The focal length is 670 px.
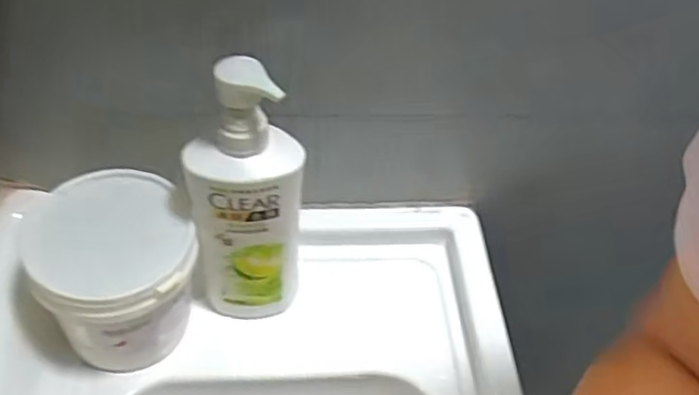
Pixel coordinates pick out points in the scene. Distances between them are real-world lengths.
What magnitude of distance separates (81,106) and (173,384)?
24.8 centimetres

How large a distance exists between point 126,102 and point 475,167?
32.1cm

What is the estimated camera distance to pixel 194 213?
1.682 feet

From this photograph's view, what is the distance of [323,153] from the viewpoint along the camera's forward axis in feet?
2.002

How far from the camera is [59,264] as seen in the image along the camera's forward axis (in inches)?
21.65

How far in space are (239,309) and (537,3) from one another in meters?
0.382

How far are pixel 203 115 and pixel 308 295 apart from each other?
19.1 centimetres

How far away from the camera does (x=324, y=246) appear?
65.5 centimetres

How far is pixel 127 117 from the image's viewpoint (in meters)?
0.586

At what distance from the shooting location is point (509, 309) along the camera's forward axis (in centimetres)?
84.9

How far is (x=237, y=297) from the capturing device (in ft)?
1.908

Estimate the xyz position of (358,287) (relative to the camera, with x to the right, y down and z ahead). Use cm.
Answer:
(0.9, 8.6, 63.9)

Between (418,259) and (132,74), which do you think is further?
(418,259)

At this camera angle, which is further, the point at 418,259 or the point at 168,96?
the point at 418,259

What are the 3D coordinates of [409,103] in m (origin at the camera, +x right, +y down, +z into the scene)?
(0.052, -0.081, 0.582)

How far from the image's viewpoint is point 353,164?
624 mm

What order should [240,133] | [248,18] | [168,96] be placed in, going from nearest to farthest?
[240,133] < [248,18] < [168,96]

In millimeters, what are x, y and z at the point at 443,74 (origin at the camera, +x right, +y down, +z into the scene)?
(80, -105, 574)

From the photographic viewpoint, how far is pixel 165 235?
55.6 cm

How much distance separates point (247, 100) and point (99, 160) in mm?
240

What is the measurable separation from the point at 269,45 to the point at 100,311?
0.797ft

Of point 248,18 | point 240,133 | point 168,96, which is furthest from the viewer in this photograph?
point 168,96

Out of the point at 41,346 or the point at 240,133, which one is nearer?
the point at 240,133
